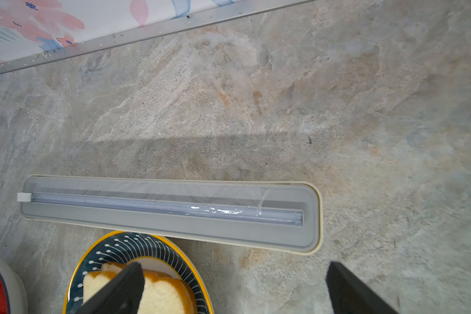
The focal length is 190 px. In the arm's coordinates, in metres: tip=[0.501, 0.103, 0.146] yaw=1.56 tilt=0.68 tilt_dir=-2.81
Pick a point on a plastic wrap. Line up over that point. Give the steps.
Plastic wrap: pixel (222, 211)
Going straight down, the gripper lands at: (262, 241)
Error right in the picture ≈ -0.035 m
Error up in the picture ≈ 0.023 m
Picture right, in the arm's axes = (cos(yaw), sin(yaw)) = (cos(1.56), sin(1.56)) = (0.011, 1.000)
Picture up, in the arm's axes = (-sin(yaw), cos(yaw)) = (-1.000, 0.011)
Move = error right × picture right + error up × picture up = -0.035 × (0.011, 1.000) + 0.023 × (-1.000, 0.011) = (-0.023, -0.035) m
Goal = tip + move = (0.501, 0.103) + (-0.023, -0.035) = (0.478, 0.068) m
Length of the move = √((-0.023)² + (-0.035)²) = 0.042 m
Already lined up (within 0.02 m)? 0.042 ≥ 0.02, so no
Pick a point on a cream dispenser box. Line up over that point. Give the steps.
Cream dispenser box: pixel (169, 233)
Going straight down, the gripper lands at: (262, 241)
Error right in the picture ≈ -0.091 m
Error up in the picture ≈ 0.002 m
Picture right, in the arm's axes = (cos(yaw), sin(yaw)) = (cos(1.56), sin(1.56)) = (0.011, 1.000)
Picture up, in the arm's axes = (-sin(yaw), cos(yaw)) = (-1.000, 0.011)
Move = error right × picture right + error up × picture up = -0.091 × (0.011, 1.000) + 0.002 × (-1.000, 0.011) = (-0.003, -0.091) m
Goal = tip + move = (0.501, 0.103) + (-0.003, -0.091) = (0.498, 0.012) m
Length of the move = √((-0.003)² + (-0.091)²) = 0.091 m
Already lined up (within 0.02 m)? 0.091 ≥ 0.02, so no
